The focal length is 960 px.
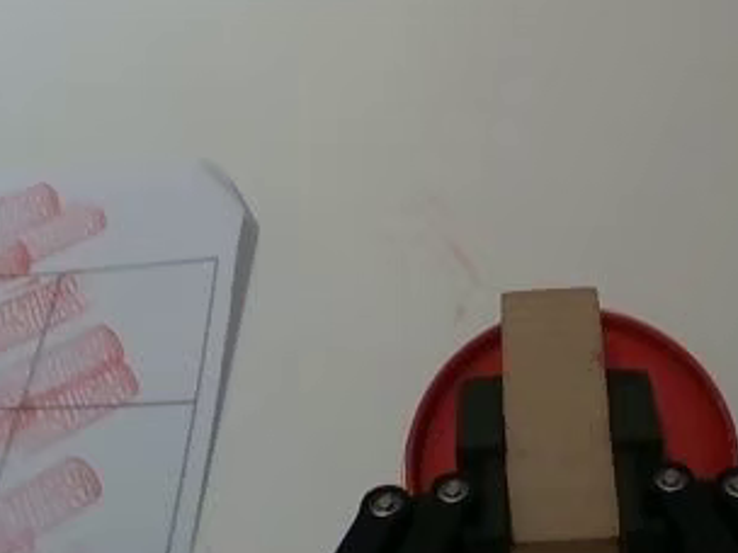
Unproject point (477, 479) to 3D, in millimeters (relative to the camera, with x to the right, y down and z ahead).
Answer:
(18, 32, 157)

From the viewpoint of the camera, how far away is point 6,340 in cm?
23.6

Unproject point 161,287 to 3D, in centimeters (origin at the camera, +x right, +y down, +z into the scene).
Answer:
(-4.7, 0.2, 23.5)

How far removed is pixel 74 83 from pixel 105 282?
6.4 cm

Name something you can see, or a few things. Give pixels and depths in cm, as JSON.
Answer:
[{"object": "stamp", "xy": [557, 430], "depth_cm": 15.8}, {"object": "red round dish", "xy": [700, 389], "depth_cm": 19.1}]

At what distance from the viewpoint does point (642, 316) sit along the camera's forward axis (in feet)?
0.695

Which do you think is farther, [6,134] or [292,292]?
[6,134]

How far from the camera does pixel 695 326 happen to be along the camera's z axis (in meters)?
0.208

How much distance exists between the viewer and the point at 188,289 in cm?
23.4

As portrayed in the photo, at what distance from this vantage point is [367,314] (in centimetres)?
22.4

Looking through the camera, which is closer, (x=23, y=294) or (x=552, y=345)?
(x=552, y=345)

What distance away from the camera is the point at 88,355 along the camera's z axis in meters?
0.230

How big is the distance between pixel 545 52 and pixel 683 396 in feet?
0.337

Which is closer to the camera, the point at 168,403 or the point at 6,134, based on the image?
the point at 168,403

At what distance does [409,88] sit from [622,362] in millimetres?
96

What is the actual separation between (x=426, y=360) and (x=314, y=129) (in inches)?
2.78

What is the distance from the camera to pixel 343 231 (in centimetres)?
23.5

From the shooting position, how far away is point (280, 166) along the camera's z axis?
246mm
